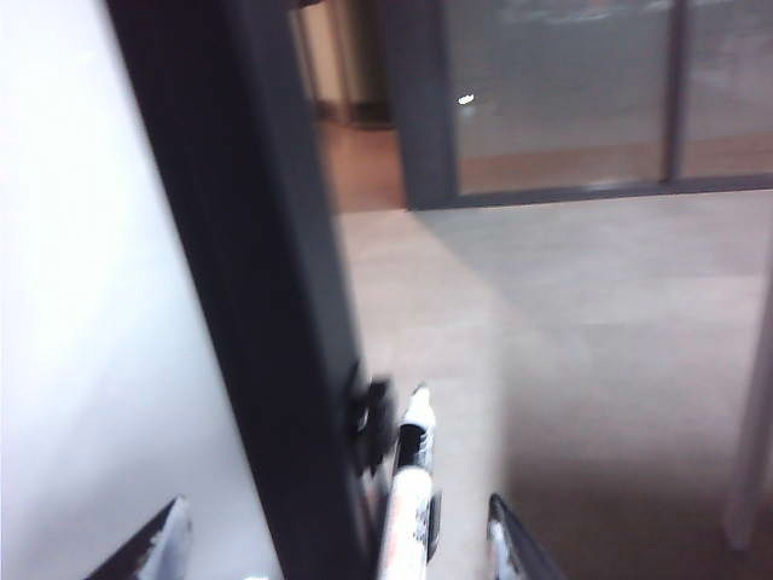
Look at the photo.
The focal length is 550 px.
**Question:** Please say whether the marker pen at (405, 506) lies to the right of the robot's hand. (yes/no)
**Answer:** yes

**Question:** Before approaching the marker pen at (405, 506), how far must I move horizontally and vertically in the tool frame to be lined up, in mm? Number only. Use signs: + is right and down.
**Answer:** (12, 78)

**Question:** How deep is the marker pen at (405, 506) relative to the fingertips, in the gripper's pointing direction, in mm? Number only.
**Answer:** 58

